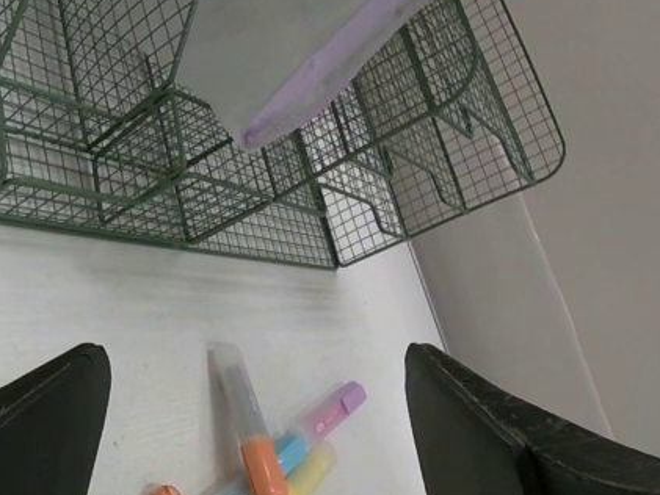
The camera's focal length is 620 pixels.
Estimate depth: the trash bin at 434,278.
not in frame
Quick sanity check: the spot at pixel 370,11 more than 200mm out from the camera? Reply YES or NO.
YES
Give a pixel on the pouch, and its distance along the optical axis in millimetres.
306,13, 369mm
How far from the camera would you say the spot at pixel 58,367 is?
117mm
